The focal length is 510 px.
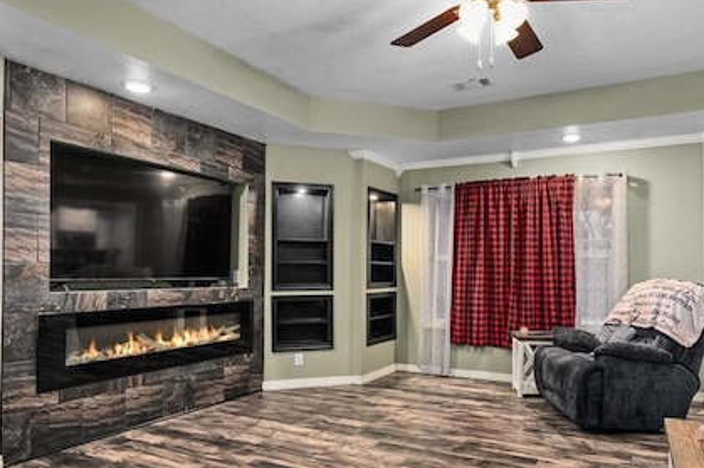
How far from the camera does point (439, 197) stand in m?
5.74

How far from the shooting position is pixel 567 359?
383 centimetres

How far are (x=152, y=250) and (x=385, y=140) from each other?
90.4 inches

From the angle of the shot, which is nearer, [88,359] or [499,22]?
[499,22]

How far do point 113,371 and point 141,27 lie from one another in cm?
234

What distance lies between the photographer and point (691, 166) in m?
4.48

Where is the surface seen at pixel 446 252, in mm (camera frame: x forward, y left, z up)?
(5665, -1075, -214)

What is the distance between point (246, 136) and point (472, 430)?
3329 millimetres

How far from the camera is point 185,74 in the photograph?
3.60m

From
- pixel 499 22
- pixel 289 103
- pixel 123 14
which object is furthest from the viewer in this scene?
pixel 289 103

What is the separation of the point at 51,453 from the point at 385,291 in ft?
11.2

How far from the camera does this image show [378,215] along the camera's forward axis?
5889mm

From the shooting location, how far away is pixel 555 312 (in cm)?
493

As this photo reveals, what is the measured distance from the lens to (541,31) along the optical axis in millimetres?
3279

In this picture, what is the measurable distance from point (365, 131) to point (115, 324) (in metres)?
2.64

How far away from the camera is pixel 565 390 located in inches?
144

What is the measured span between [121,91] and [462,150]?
10.2 feet

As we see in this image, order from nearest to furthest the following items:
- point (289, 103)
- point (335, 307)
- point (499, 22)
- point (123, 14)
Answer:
point (499, 22)
point (123, 14)
point (289, 103)
point (335, 307)

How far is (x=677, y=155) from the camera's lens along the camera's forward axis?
179 inches

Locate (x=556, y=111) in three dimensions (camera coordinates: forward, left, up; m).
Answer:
(4.38, -1.81, 1.07)

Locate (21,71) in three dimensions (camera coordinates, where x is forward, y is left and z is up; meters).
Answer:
(3.49, 1.99, 0.98)

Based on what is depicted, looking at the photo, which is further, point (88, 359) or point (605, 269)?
point (605, 269)

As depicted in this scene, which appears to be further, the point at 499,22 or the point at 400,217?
the point at 400,217
